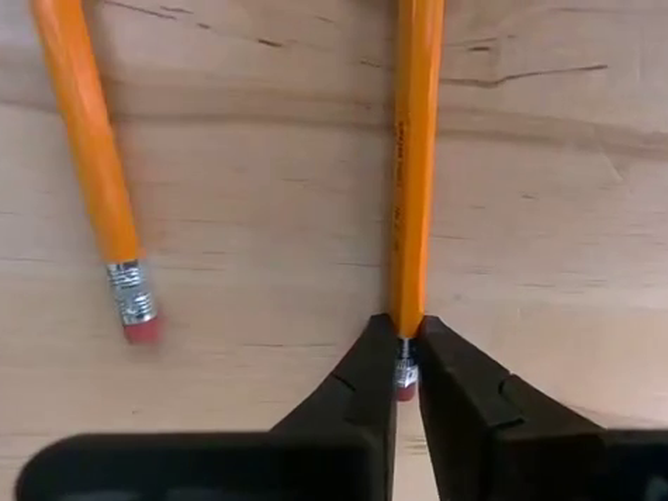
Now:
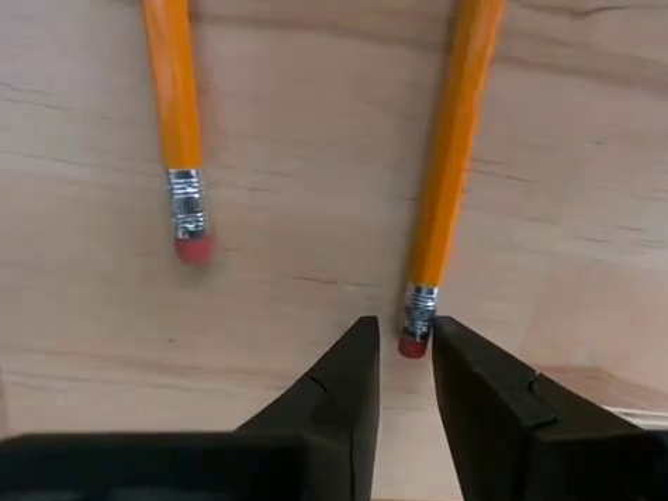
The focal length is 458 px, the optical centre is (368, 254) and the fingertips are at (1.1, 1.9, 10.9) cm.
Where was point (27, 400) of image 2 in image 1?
out of view
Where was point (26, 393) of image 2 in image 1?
out of view
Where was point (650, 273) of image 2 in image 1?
[597, 310]
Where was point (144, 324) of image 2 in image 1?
[102, 402]
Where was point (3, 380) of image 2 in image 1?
out of view
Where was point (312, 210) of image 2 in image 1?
[258, 283]
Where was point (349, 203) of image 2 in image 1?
[295, 273]
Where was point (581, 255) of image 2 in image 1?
[527, 300]
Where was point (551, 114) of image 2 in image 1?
[479, 175]
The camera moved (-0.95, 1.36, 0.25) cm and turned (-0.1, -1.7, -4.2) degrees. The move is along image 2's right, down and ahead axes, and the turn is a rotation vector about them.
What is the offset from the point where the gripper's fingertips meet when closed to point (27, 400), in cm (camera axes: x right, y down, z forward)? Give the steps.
In image 1: out of view, so can't triangulate
Depth ≈ 10.7 cm
Right of the camera ≈ -8.1 cm
Down from the camera ≈ 3.5 cm
From the fingertips = (right, down, depth) - fingertips = (-8.1, 3.5, 10.7) - (1.1, 1.9, 10.9) = (-9.2, 1.6, -0.2) cm
Between the fingers? no
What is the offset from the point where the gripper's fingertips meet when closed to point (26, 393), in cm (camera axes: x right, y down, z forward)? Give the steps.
In image 1: out of view, so can't triangulate
Depth ≈ 10.6 cm
Right of the camera ≈ -8.1 cm
Down from the camera ≈ 3.3 cm
From the fingertips = (right, down, depth) - fingertips = (-8.1, 3.3, 10.6) - (1.1, 1.9, 10.9) = (-9.2, 1.4, -0.3) cm
Between the fingers? no
